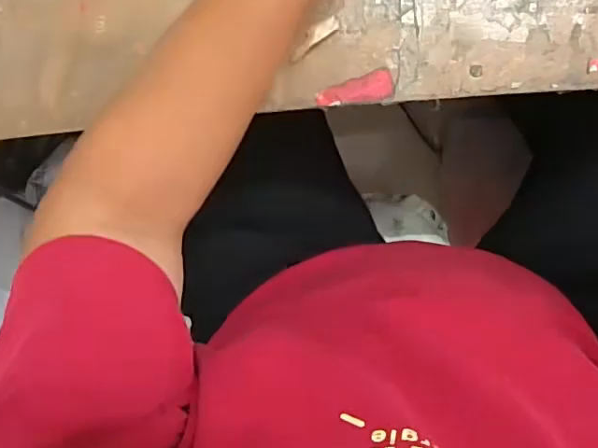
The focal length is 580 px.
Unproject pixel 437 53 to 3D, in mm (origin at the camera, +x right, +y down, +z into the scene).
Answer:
(87, -107, 345)

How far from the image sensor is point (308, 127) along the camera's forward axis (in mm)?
532

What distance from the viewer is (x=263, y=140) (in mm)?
522

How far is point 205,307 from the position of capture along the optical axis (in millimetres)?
488

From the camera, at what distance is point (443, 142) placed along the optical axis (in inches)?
41.62

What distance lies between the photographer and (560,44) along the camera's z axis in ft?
1.126

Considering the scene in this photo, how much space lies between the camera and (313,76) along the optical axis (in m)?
0.347

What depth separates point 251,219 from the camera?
512mm

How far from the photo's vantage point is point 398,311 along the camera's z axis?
351 mm

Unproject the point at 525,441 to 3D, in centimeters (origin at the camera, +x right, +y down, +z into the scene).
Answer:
(10.8, 11.1, 25.5)

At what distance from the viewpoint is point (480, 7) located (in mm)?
341

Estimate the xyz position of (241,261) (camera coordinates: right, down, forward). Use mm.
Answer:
(-50, 33, 504)
